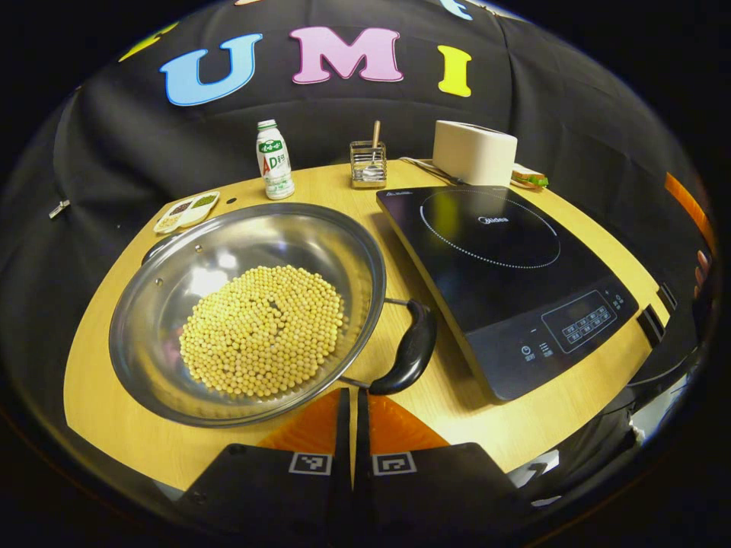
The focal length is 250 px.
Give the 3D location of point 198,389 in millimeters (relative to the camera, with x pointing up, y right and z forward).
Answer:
(-118, -149, 158)

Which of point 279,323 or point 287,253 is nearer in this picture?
point 279,323

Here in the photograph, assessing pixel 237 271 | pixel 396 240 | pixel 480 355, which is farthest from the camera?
pixel 396 240

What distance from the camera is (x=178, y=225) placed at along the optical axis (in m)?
0.412

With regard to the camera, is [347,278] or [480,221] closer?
[347,278]

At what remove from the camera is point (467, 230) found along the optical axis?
274 millimetres

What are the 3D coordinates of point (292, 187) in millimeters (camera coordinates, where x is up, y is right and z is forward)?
(219, -159, 494)

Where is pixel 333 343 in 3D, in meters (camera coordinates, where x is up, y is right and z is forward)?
(-0.069, -0.027, 0.202)

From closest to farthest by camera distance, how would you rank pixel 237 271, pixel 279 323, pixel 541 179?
pixel 279 323, pixel 237 271, pixel 541 179

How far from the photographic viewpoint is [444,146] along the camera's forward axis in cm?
51.5

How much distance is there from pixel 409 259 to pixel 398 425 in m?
0.248

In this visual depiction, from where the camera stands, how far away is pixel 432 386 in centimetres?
18.2

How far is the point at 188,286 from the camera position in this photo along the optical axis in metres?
0.244

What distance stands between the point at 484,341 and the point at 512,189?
0.531 m

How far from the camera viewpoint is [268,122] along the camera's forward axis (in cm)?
36.8

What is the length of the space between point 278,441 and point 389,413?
57 millimetres

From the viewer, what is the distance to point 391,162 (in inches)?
25.67

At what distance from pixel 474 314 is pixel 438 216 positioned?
169 millimetres

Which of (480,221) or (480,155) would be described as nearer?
(480,221)

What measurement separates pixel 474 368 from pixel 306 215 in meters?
0.254

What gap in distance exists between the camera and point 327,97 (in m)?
0.574

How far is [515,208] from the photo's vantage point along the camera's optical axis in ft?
1.063

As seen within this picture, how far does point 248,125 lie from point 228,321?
0.709m
